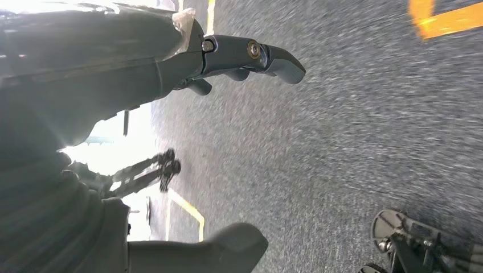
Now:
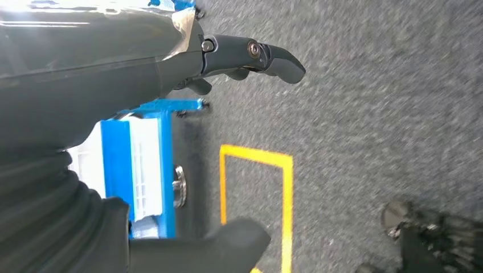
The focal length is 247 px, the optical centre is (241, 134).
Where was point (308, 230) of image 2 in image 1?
[301, 234]
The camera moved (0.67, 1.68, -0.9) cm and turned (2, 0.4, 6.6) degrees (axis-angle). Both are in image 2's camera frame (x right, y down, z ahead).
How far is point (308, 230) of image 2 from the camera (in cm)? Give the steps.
In image 1: (301, 234)
Lens distortion: small
Without the rotation = (301, 234) rotated by (-2, -0.4, -6.6) degrees = (312, 236)
Disparity in y = 236 - 230 = 6 px, too small to triangulate
Depth ~ 68.5 cm
